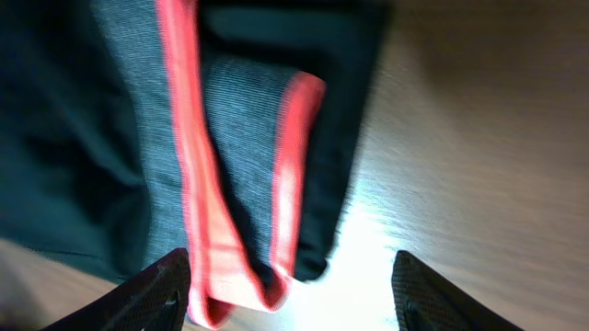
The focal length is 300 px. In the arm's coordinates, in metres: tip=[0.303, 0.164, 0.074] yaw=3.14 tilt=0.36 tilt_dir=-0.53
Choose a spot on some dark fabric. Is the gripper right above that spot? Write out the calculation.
Dark fabric: pixel (75, 202)
Spot straight below the gripper: (333, 196)
Gap right in the image: about -0.150 m
Gap up in the image: about -0.010 m
Image right, in the arm's axes = (cos(yaw), sin(yaw)) = (cos(3.14), sin(3.14)) = (-1.000, 0.002)
Image up, in the arm's axes = (-sin(yaw), cos(yaw)) = (-0.002, -1.000)
Move = gap right * image right + gap up * image up = -0.150 * (-1.000, 0.002) + (-0.010) * (-0.002, -1.000) = (0.150, 0.010) m
New position = tip + move = (0.303, 0.164) + (0.150, 0.010) = (0.453, 0.174) m
Distance to move = sqrt(0.150^2 + 0.010^2) = 0.150 m
Lined up (within 0.02 m)? 0.150 >= 0.02, so no
